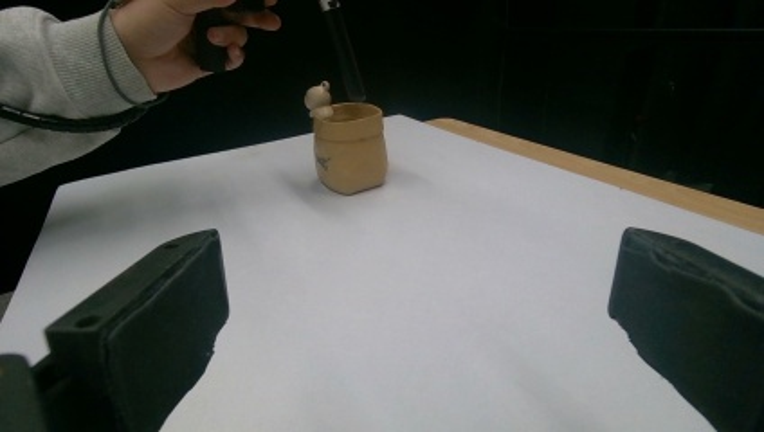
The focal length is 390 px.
Prompt: Grasp planning: width of the tan cup at (x=348, y=139), in mm? Leave out the unit.
Response: 69

Prompt: What's the camera depth reading for the tan cup at (x=348, y=139), in mm? Leave out the unit.
Response: 377

